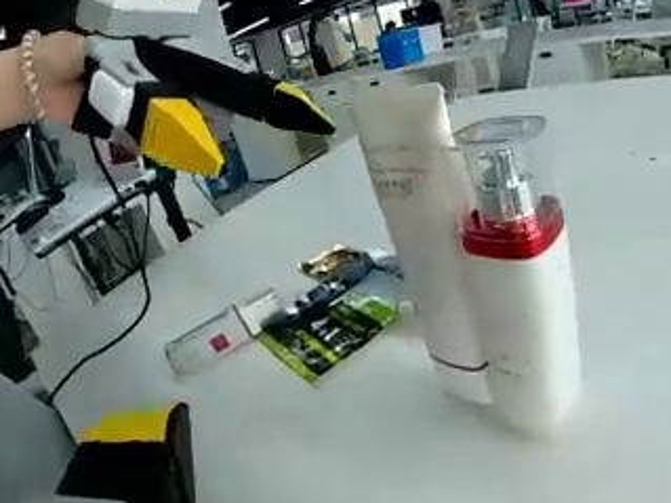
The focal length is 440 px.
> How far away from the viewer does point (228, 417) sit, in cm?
31.6 centimetres.
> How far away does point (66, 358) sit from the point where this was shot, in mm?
503 millimetres.
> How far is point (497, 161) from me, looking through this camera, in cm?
15.6 centimetres.
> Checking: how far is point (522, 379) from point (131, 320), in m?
0.500 metres.
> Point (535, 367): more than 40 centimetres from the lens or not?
No.
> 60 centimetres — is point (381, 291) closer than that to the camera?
Yes.
